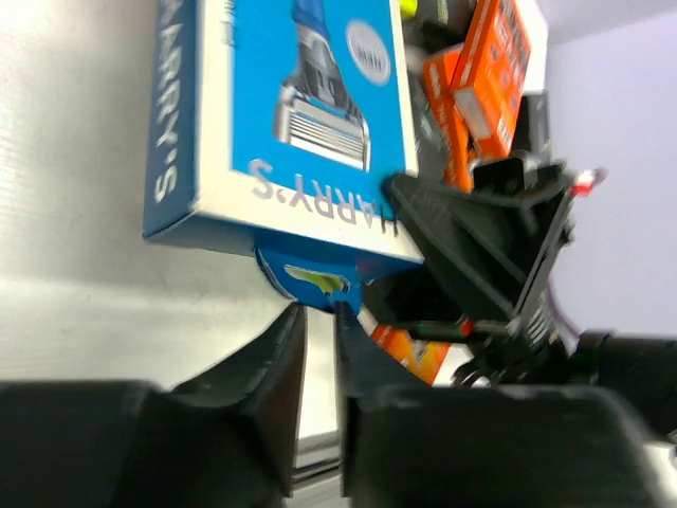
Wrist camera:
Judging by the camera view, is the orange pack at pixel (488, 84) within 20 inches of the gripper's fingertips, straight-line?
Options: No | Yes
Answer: Yes
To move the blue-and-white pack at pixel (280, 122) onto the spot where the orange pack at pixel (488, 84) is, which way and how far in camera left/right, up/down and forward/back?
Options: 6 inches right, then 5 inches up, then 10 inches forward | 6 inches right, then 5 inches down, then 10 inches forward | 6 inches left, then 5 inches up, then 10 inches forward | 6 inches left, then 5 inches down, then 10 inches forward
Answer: 6 inches right, then 5 inches up, then 10 inches forward
